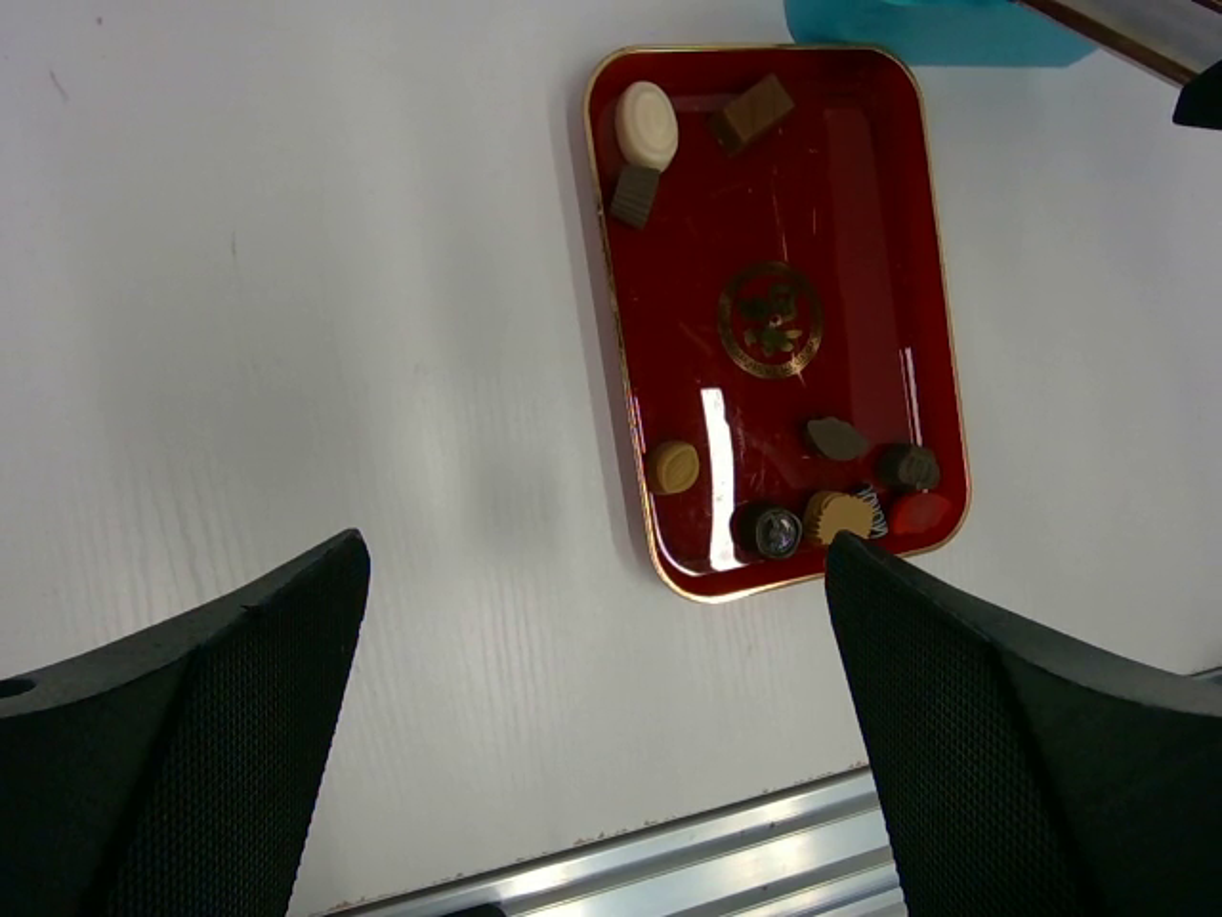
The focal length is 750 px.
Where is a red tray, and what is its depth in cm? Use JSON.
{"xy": [825, 205], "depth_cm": 35.8}
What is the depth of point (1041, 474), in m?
0.397
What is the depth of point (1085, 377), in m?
0.405
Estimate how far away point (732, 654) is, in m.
0.349
